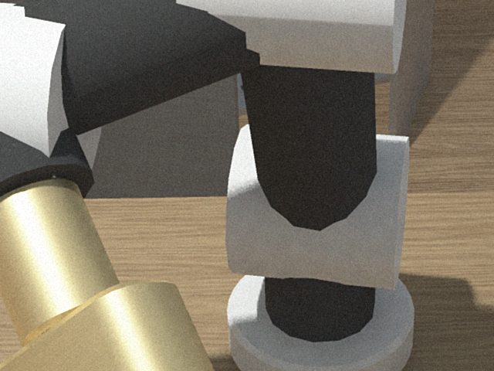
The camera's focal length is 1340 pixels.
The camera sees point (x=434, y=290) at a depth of 1.038m.
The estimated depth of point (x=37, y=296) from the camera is 0.670m.
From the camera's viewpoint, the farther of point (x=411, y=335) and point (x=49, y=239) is point (x=411, y=335).
